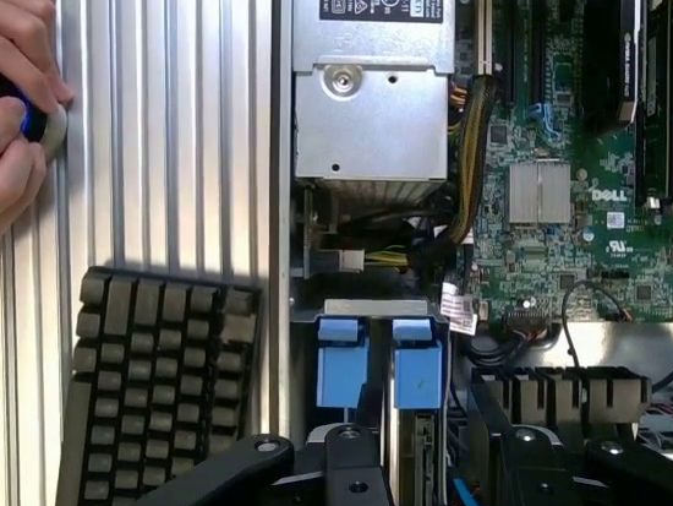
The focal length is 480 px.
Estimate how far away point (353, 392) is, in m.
0.21
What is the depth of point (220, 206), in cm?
36.5
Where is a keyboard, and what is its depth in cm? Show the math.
Position in the image: (159, 392)
Endpoints: (66, 401), (245, 424)
Apparent size = sqrt((245 - 66)^2 + (424 - 401)^2) = 180 px
Real size ≈ 12.3 cm
Distance from the camera = focal length * real size / apparent size = 480 * 12.3 / 180 = 32.8 cm
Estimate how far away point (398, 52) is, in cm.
19.7
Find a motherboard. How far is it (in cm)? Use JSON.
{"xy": [634, 177], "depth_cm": 35.4}
